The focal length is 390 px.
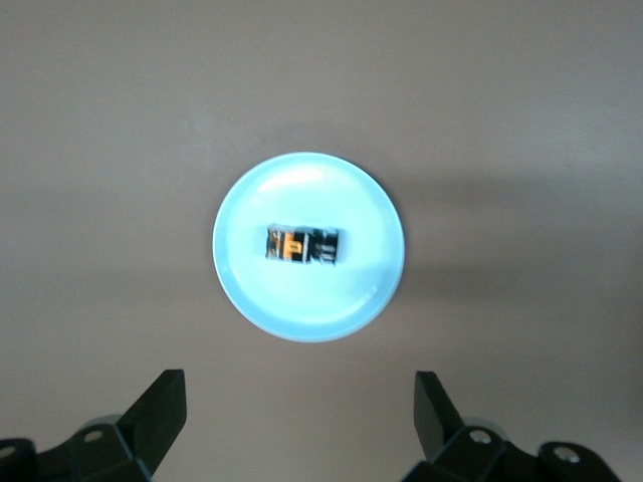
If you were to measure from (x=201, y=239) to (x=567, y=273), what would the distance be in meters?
0.367

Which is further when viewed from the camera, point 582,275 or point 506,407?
point 506,407

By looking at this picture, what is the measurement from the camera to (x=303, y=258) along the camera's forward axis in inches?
14.27

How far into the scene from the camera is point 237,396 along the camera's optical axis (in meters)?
0.429

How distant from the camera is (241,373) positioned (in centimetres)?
42.3

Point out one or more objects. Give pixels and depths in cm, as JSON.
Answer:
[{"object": "plate", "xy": [261, 291], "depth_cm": 39.9}]

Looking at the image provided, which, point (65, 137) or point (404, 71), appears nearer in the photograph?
point (404, 71)

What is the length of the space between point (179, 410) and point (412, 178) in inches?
11.63

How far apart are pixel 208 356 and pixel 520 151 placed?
1.243 ft

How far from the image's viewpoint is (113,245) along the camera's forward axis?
40.6cm

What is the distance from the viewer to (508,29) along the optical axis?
0.343m

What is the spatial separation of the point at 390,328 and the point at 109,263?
0.997 feet

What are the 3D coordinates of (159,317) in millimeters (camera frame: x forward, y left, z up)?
(418, 178, -78)

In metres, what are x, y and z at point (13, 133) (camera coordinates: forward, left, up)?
(0.390, 0.314, 0.113)

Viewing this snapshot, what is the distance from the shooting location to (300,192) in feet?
1.237

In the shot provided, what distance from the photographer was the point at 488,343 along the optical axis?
15.68 inches

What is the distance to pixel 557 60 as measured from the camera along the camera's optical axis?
1.132ft

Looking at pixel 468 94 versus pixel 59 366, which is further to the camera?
pixel 59 366
